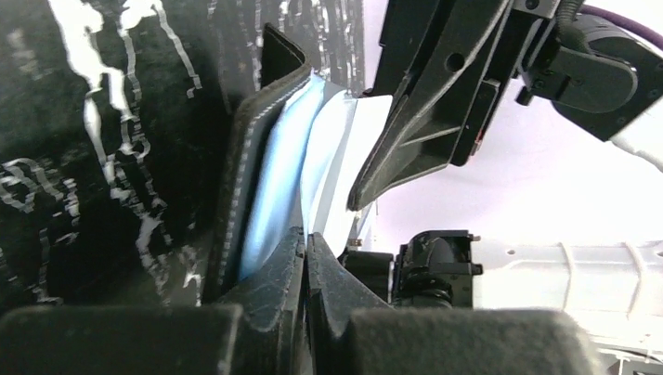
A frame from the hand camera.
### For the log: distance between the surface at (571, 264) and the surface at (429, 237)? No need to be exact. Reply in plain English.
In the real scene, the surface at (571, 264) and the surface at (429, 237) are separated by 133 millimetres, point to point.

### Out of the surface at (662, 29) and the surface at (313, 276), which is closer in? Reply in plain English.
Of the surface at (662, 29) and the surface at (313, 276), the lower depth value goes to the surface at (313, 276).

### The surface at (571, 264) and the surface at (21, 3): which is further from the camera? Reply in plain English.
Of the two, the surface at (571, 264) and the surface at (21, 3), the farther is the surface at (571, 264).

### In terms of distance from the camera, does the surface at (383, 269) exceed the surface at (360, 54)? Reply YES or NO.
NO

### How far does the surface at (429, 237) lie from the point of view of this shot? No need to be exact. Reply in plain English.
From the look of it, the surface at (429, 237) is 442 millimetres from the camera.

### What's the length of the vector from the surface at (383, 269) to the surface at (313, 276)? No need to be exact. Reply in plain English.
The surface at (313, 276) lies at a distance from the surface at (383, 269) of about 341 millimetres.

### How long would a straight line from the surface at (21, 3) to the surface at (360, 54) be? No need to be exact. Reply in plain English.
Between the surface at (21, 3) and the surface at (360, 54), the distance is 519 millimetres.

